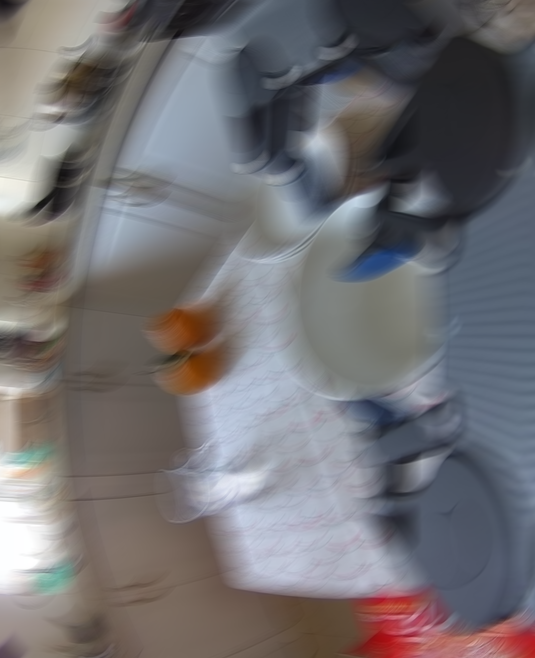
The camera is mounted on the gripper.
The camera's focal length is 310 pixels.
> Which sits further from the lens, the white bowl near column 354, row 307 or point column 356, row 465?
point column 356, row 465
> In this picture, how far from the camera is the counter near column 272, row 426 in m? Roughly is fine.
around 0.39 m
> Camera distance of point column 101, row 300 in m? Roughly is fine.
around 1.23 m
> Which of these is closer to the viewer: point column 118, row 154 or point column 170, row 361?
point column 170, row 361
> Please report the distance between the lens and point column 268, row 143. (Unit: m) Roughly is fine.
around 0.16 m
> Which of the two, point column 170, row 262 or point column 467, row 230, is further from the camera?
point column 170, row 262
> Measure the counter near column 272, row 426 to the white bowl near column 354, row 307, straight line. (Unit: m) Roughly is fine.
around 0.25 m
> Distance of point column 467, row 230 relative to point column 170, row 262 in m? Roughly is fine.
around 1.28 m
